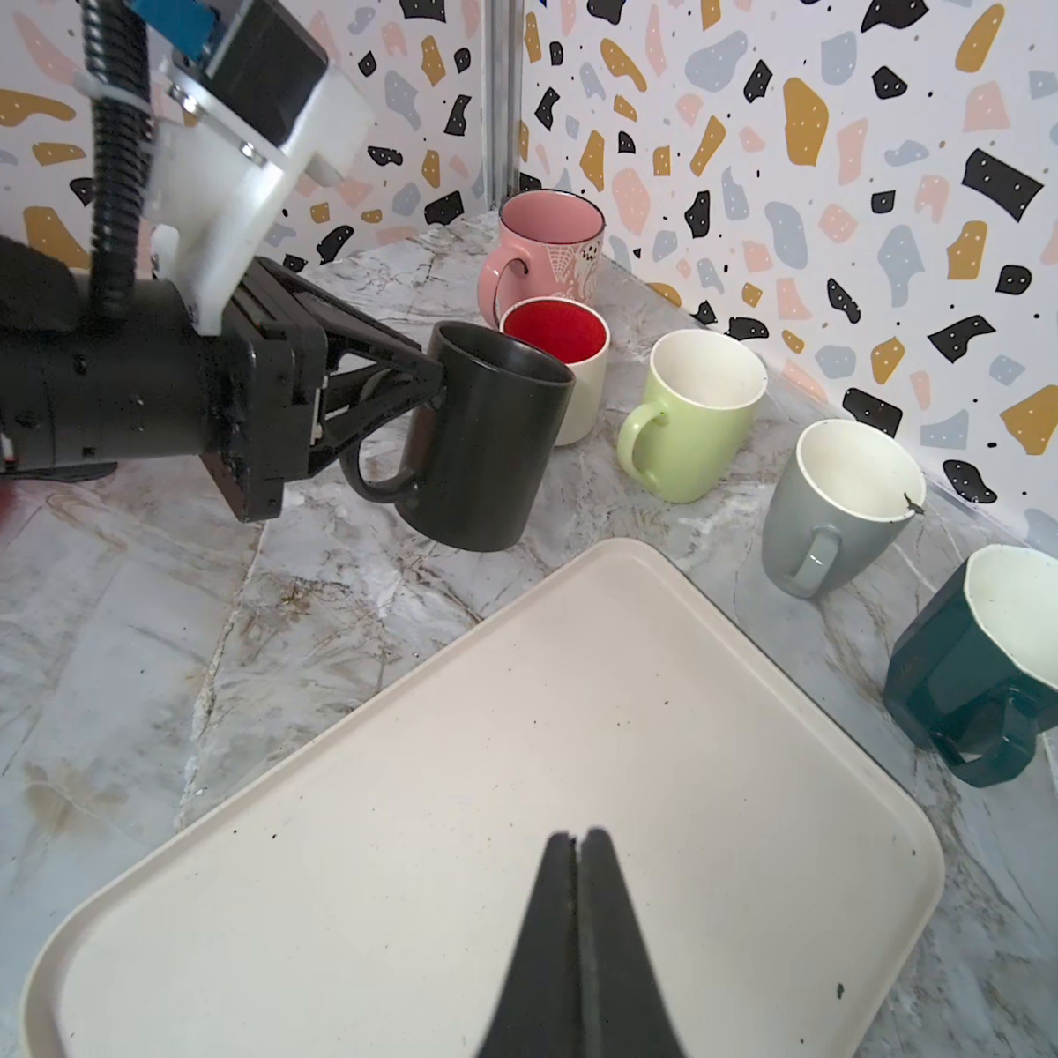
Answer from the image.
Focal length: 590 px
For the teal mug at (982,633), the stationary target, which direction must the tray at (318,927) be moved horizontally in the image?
right

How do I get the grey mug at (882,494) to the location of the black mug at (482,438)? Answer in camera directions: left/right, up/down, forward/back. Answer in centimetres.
left by 24.6, up by 2.2 and back by 8.8

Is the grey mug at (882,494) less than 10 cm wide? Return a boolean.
true

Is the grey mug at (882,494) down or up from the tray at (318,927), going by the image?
up

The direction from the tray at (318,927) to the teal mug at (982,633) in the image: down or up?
up

